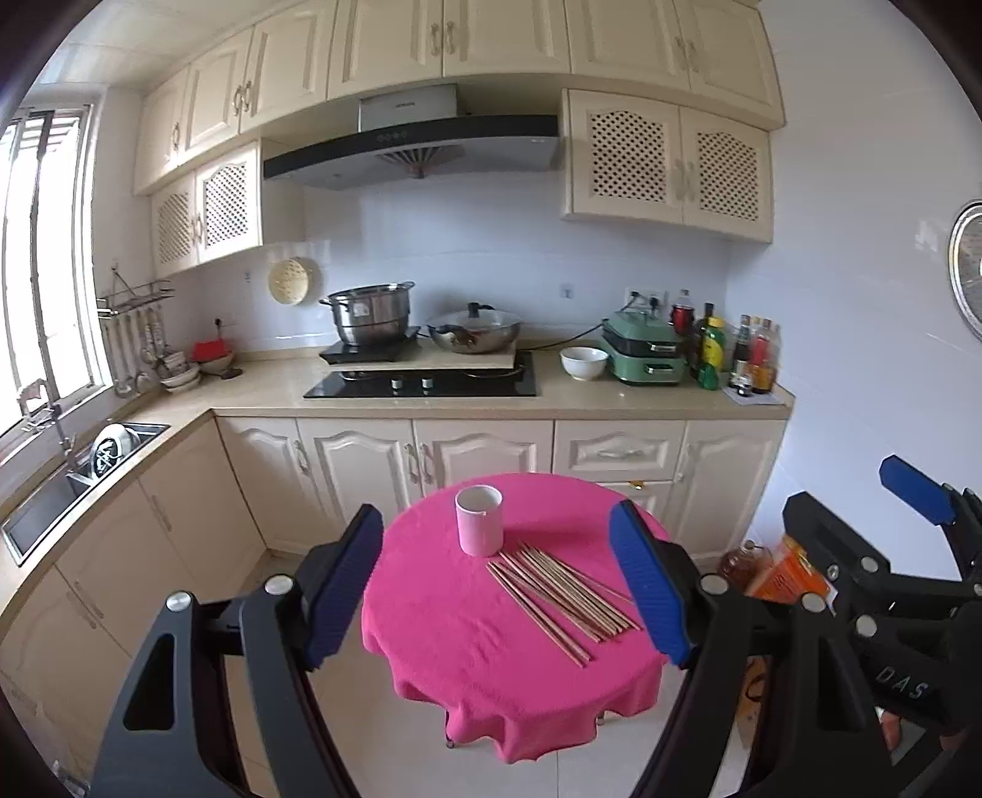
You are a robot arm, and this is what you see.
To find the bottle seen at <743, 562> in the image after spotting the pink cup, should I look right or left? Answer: right
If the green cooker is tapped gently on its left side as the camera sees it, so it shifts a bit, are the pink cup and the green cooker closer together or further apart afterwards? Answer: further apart
